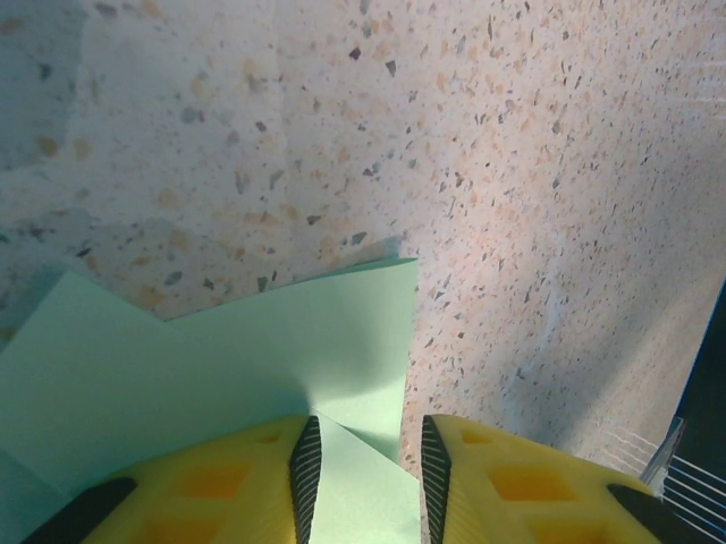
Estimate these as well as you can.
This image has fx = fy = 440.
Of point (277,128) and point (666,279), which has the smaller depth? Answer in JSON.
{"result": "point (277,128)"}

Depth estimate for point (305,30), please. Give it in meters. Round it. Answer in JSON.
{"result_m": 0.07}

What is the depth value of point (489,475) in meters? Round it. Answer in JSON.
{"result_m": 0.06}

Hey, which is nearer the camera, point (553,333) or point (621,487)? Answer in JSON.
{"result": "point (621,487)"}

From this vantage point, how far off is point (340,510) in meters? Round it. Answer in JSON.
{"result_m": 0.11}

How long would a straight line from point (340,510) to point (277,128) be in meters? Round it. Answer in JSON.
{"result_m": 0.09}

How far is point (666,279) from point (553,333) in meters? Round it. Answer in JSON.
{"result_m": 0.15}

